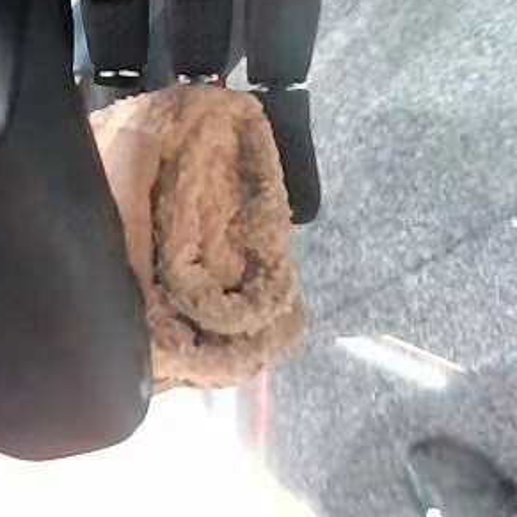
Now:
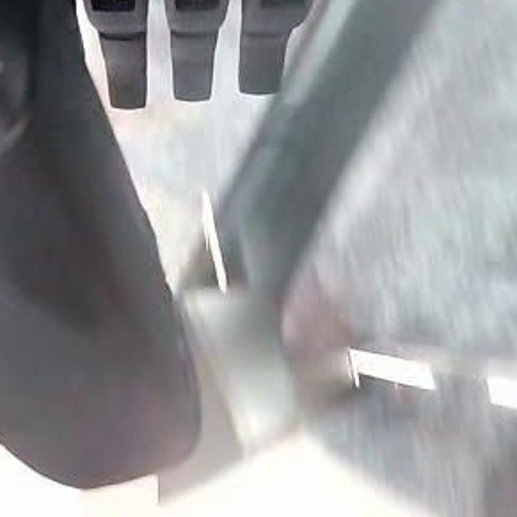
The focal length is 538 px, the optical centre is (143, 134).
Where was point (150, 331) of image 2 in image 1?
on the gripper
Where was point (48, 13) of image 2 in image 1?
on the gripper
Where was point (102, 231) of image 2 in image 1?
on the gripper
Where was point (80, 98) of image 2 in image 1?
on the gripper
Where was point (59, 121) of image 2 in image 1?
on the gripper
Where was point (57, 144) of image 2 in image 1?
on the gripper
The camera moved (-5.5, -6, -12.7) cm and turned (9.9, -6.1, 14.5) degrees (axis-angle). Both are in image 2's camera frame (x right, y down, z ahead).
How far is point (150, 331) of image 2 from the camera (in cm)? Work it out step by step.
Match in image 1: it moves with the camera, so can't triangulate
Depth ≈ 9.6 cm
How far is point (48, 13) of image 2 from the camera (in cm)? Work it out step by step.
Match in image 1: it moves with the camera, so can't triangulate
Depth ≈ 6.9 cm
